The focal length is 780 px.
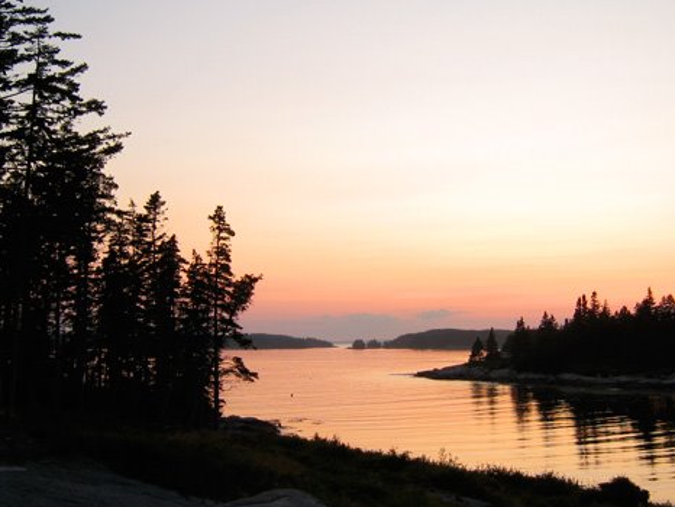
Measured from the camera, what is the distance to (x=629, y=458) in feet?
177

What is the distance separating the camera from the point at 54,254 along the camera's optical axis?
40.0 metres

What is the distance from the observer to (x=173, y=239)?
2325 inches

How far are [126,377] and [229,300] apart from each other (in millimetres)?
12738

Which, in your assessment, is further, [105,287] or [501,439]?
[501,439]

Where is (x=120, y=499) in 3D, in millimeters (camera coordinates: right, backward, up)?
(-5250, -19399, -5987)

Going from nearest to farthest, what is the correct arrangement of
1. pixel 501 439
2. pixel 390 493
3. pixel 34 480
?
pixel 34 480, pixel 390 493, pixel 501 439

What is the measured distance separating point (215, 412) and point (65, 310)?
13.1m

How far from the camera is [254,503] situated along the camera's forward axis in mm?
10337

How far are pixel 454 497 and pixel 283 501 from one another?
19052 mm

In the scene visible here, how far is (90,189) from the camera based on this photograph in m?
38.1

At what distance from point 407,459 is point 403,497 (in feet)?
35.1

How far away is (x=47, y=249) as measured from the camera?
35.9 metres

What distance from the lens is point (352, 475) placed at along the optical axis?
28268 mm

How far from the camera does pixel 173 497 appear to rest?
21212 millimetres

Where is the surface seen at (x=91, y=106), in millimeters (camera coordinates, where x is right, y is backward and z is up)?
(-11189, -36671, 6719)

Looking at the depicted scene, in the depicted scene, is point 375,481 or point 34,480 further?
point 375,481

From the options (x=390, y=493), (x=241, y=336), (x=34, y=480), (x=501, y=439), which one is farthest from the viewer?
(x=501, y=439)

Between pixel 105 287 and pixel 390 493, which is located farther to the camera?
pixel 105 287

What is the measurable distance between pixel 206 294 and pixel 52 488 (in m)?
37.9

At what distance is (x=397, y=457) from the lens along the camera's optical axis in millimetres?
34375

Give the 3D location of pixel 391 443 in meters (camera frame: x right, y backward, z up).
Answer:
(4.55, -64.69, -15.88)

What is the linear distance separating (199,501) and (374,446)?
41.6 meters
